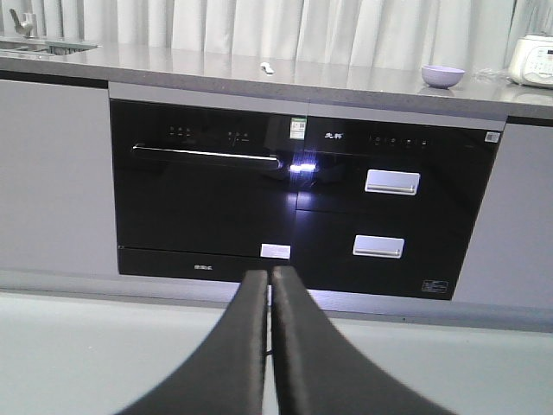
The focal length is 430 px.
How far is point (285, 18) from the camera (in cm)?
175.2
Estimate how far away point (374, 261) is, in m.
1.475
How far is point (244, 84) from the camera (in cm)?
123.1
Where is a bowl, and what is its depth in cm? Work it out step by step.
Position in the image: (442, 75)
Opposite edges: (422, 75), (460, 79)
Apparent size = √((460 − 422)² + (79 − 75)²) = 38 px
Physical size ≈ 11.5 cm
Depth = focal length × physical size / apparent size = 430 × 11.5 / 38 = 130.1 cm
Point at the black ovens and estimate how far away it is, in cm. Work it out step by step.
Position in the image: (206, 200)
Opposite edges: (115, 186), (475, 216)
Apparent size = √((475 − 115)² + (216 − 186)²) = 361 px
Physical size ≈ 115.6 cm
Depth = focal length × physical size / apparent size = 430 × 115.6 / 361 = 137.7 cm
